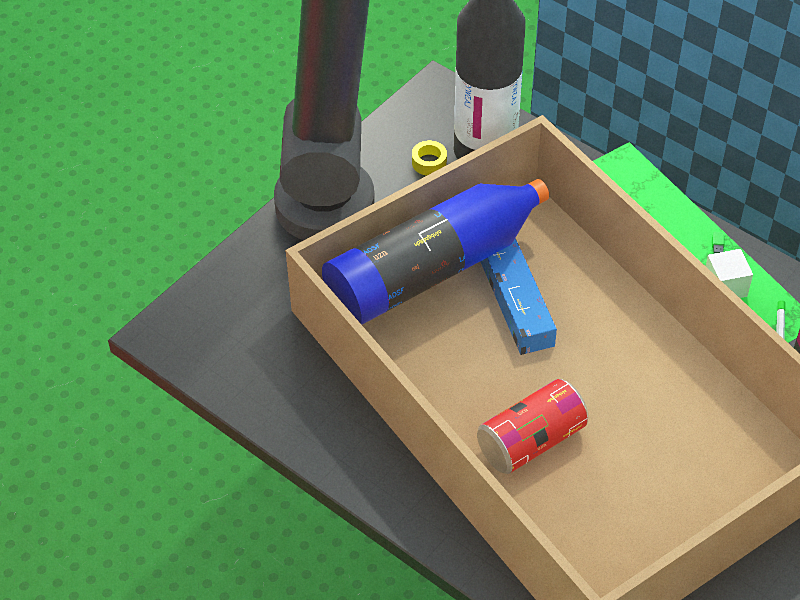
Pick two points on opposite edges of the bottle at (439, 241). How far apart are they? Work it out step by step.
Actual size ≈ 8.5 cm
Opposite edges: (423, 212), (456, 273)
Size in pixels = √((456 − 423)² + (273 − 212)²) = 69 px
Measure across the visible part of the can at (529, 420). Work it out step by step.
Actual size ≈ 6.4 cm
Opposite edges: (518, 402), (547, 449)
Size in pixels = √((547 − 518)² + (449 − 402)²) = 55 px
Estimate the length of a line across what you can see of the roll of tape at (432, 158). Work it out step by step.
Actual size ≈ 4.7 cm
Opposite edges: (412, 158), (446, 158)
Size in pixels = 446 − 412 = 34 px
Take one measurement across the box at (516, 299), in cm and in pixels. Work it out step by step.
Actual size ≈ 5.3 cm
Opposite edges: (500, 307), (538, 290)
Size in pixels = √((538 − 500)² + (307 − 290)²) = 42 px
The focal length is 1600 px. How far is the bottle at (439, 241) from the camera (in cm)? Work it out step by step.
Distance from the camera = focal length × actual size ÷ size in pixels = 1600 × 8.5 ÷ 69 = 197.1 cm
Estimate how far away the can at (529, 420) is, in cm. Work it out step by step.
Distance from the camera = focal length × actual size ÷ size in pixels = 1600 × 6.4 ÷ 55 = 186.2 cm
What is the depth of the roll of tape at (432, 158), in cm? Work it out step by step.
Distance from the camera = focal length × actual size ÷ size in pixels = 1600 × 4.7 ÷ 34 = 221.2 cm
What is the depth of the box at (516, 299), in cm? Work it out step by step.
Distance from the camera = focal length × actual size ÷ size in pixels = 1600 × 5.3 ÷ 42 = 201.9 cm
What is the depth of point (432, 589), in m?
2.62
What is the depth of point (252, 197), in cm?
316.7
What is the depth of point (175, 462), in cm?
278.0
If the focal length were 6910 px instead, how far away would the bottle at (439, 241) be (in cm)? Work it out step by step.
Distance from the camera = focal length × actual size ÷ size in pixels = 6910 × 8.5 ÷ 69 = 851.2 cm
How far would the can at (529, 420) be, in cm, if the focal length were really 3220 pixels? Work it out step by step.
Distance from the camera = focal length × actual size ÷ size in pixels = 3220 × 6.4 ÷ 55 = 374.7 cm
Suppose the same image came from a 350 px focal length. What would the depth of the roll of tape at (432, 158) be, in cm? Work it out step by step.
Distance from the camera = focal length × actual size ÷ size in pixels = 350 × 4.7 ÷ 34 = 48.4 cm
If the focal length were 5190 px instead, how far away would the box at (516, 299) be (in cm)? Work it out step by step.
Distance from the camera = focal length × actual size ÷ size in pixels = 5190 × 5.3 ÷ 42 = 654.9 cm
